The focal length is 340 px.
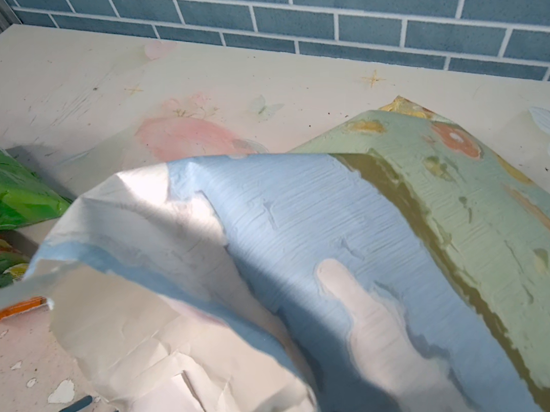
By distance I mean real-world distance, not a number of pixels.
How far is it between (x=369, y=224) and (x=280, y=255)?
3.9cm

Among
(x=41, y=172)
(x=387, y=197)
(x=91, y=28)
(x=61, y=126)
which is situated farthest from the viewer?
(x=91, y=28)

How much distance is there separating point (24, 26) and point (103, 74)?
24.5cm

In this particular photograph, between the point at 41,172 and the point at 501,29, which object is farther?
the point at 41,172

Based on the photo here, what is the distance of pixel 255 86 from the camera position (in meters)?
0.470

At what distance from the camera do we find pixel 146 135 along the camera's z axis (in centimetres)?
44.9

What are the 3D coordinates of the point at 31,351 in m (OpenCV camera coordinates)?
(-0.198, 0.115, 0.307)

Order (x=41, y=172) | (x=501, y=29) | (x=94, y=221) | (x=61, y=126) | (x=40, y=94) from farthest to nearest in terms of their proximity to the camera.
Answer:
(x=40, y=94), (x=61, y=126), (x=41, y=172), (x=501, y=29), (x=94, y=221)

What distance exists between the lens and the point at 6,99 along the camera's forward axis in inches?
21.37

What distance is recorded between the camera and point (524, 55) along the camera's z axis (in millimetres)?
398

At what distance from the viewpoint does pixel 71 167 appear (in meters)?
0.435

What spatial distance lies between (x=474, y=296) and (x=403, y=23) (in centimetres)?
39.5

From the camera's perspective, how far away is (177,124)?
45.1cm

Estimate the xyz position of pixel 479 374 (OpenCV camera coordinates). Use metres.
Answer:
(0.073, 0.057, 0.111)

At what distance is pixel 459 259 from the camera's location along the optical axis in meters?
0.142

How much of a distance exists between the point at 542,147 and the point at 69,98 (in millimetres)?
586

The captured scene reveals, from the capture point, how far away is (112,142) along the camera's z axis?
0.450 meters

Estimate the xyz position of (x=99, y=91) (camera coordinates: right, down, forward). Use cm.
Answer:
(-23.2, -14.1, 51.7)

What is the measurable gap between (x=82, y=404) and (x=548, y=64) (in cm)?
57.4

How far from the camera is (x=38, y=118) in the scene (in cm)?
50.3

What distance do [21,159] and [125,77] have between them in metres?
0.162

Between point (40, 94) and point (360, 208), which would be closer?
point (360, 208)

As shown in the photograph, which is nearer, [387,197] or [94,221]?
[94,221]
